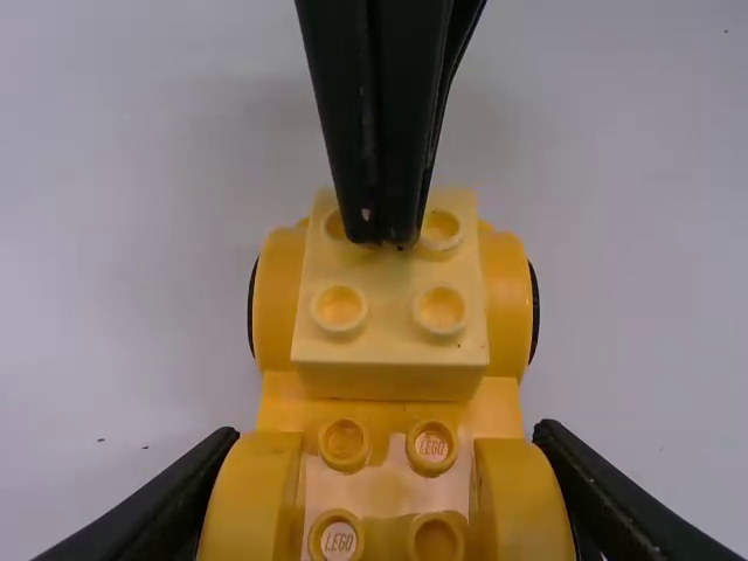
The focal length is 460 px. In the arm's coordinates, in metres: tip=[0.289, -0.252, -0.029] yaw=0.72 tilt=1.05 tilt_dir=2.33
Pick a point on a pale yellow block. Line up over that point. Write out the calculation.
Pale yellow block: pixel (392, 362)
Where the gripper would land: (386, 450)
Error right in the picture ≈ 0.003 m
Error up in the picture ≈ 0.007 m
Picture right, in the arm's axes = (cos(yaw), sin(yaw)) = (cos(0.72), sin(0.72)) = (0.752, 0.659)
Picture up, in the arm's axes = (-sin(yaw), cos(yaw)) = (-0.659, 0.752)
Move = error right × picture right + error up × picture up = 0.003 × (0.752, 0.659) + 0.007 × (-0.659, 0.752) = (-0.002, 0.007) m
Goal = tip + move = (0.289, -0.252) + (-0.002, 0.007) = (0.287, -0.245) m
Length of the move = √((-0.002)² + 0.007²) = 0.007 m
Lined up before moving (within 0.02 m)? 0.007 < 0.02, so yes
